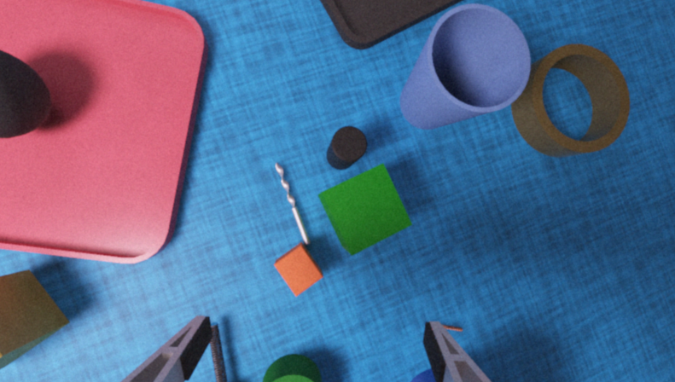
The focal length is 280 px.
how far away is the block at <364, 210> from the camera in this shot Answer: 188 millimetres
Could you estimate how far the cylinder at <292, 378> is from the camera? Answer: 194 millimetres
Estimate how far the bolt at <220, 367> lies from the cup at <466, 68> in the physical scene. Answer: 291 millimetres
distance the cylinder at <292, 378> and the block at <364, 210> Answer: 127 millimetres
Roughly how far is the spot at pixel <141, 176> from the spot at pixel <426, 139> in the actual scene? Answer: 231 millimetres
